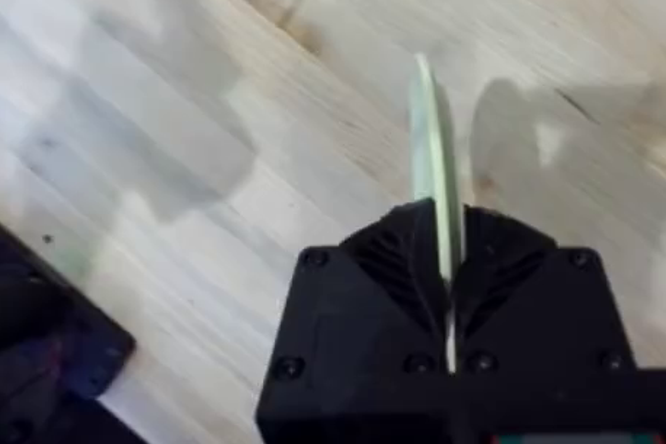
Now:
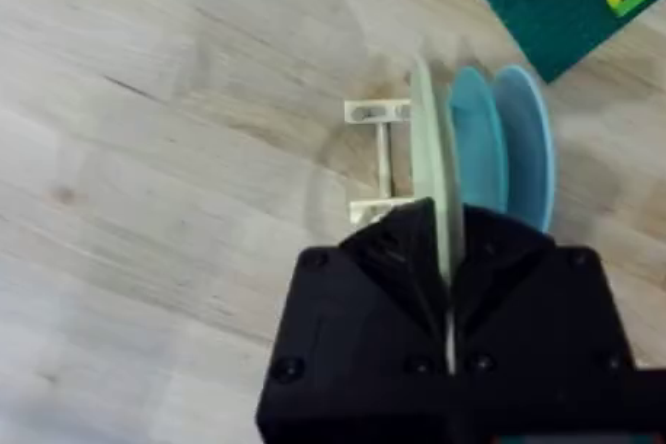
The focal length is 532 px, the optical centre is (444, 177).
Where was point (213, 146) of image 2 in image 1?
[631, 175]
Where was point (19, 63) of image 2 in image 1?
[489, 60]
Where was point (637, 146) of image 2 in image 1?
out of view
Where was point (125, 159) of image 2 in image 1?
[549, 166]
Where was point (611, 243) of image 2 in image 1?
out of view
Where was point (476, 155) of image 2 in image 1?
out of view
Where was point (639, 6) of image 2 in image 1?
out of view
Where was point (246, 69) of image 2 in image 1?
out of view
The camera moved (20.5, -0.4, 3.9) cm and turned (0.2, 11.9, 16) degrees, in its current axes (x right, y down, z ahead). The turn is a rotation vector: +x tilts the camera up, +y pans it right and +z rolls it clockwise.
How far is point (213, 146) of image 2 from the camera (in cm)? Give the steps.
In image 1: (631, 175)
Lens distortion: small
With the camera's turn undone = (631, 175) rotated by (-0.2, -11.9, -16) degrees = (508, 143)
Shift in x = 508 - 213 = 295 px
Pixels from centre = 508 - 444 = 64 px
Depth = (focal length * move right - pixels from centre * move ahead) / shift = (532 * 20.5 - 64 * 3.9) / 295 = (10906 - 249.6) / 295 = 10656.4 / 295 = 36.1 cm
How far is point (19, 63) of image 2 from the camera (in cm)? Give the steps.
In image 1: (489, 60)
Lens distortion: small
With the camera's turn undone = (489, 60) rotated by (-0.2, -11.9, -16) degrees = (345, 68)
Shift in x = 345 - 19 = 326 px
Pixels from centre = 345 - 444 = -99 px
Depth = (focal length * move right - pixels from centre * move ahead) / shift = (532 * 20.5 - (-99) * 3.9) / 326 = (10906 - (-386.1)) / 326 = 11292.1 / 326 = 34.6 cm
